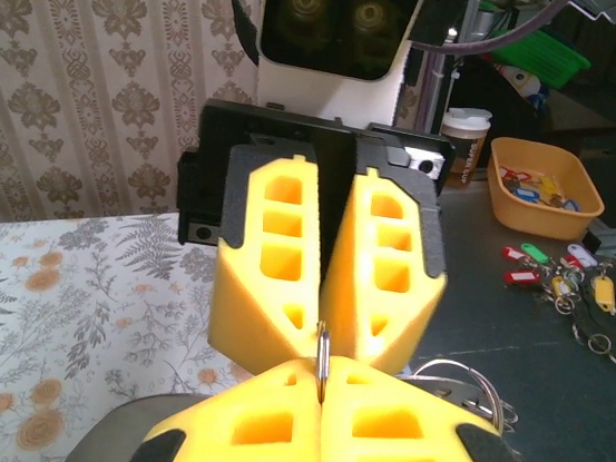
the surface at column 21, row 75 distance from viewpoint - 60 cm
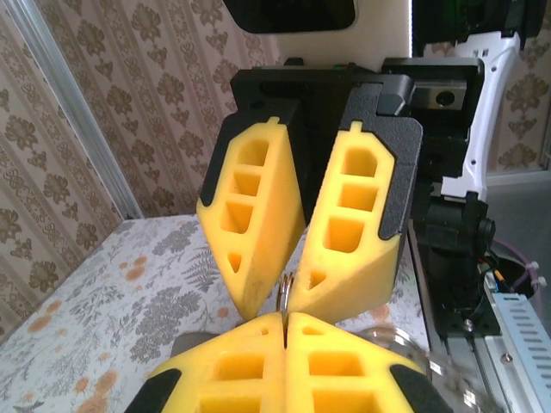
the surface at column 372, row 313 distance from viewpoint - 47 cm
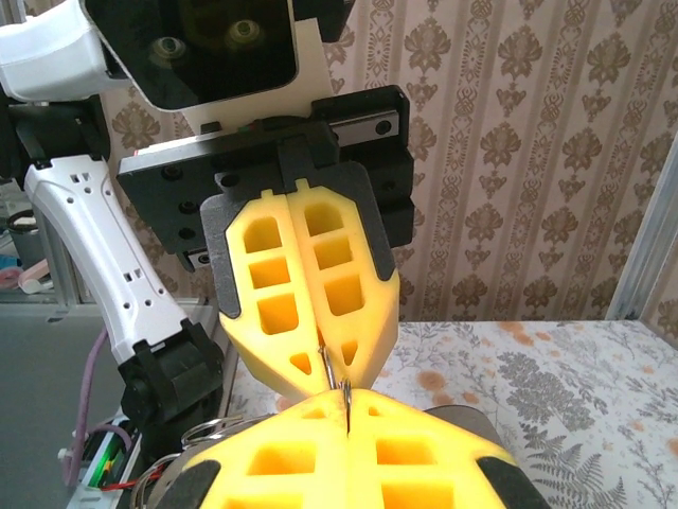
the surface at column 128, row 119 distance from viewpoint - 61 cm
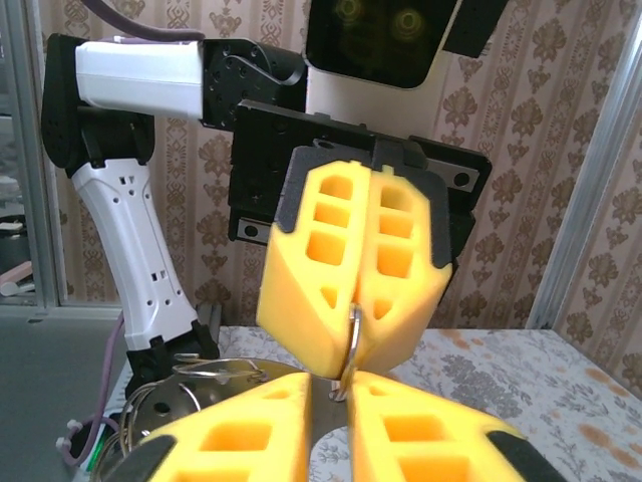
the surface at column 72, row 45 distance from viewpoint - 35 cm
